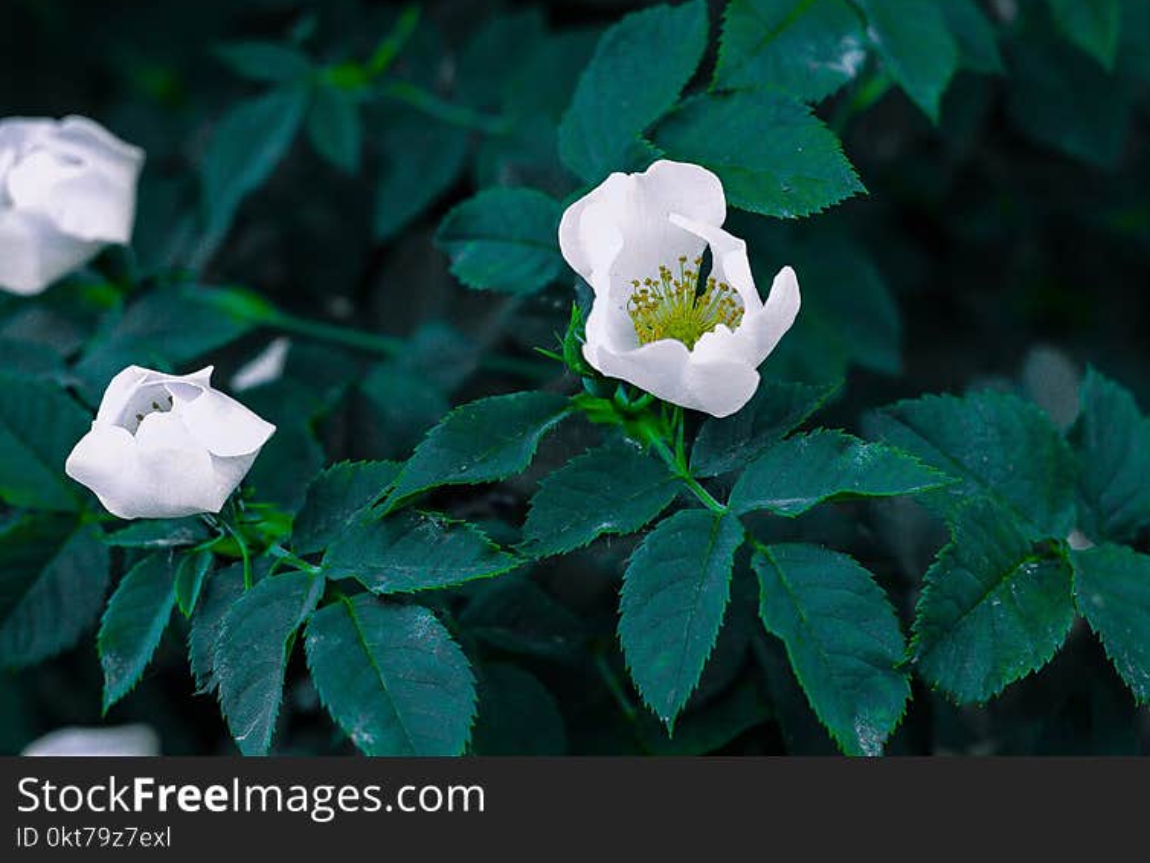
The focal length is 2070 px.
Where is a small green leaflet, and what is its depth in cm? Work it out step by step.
Pixel: (676, 604)
Opposite edges: (653, 711), (700, 508)
Size in pixels = sqrt((700 - 653)^2 + (711 - 508)^2) = 208 px
True size: about 3.5 cm
Depth = focal length * true size / size in pixels = 2070 * 3.5 / 208 = 34.8 cm
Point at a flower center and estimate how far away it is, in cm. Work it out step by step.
Pixel: (682, 305)
Opposite edges: (629, 308), (740, 301)
Size in pixels = sqrt((740 - 629)^2 + (308 - 301)^2) = 111 px
True size: about 2.0 cm
Depth = focal length * true size / size in pixels = 2070 * 2.0 / 111 = 37.3 cm
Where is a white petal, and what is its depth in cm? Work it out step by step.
Pixel: (224, 424)
Opposite edges: (179, 406), (266, 441)
Size in pixels = sqrt((266 - 179)^2 + (441 - 406)^2) = 94 px
True size: about 1.6 cm
Depth = focal length * true size / size in pixels = 2070 * 1.6 / 94 = 35.2 cm
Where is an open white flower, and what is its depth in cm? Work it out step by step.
Pixel: (670, 288)
Opposite edges: (609, 179), (740, 407)
Size in pixels = sqrt((740 - 609)^2 + (407 - 179)^2) = 263 px
True size: about 4.6 cm
Depth = focal length * true size / size in pixels = 2070 * 4.6 / 263 = 36.2 cm
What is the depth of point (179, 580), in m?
0.37
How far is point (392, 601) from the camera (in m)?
0.36
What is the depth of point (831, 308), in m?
0.48
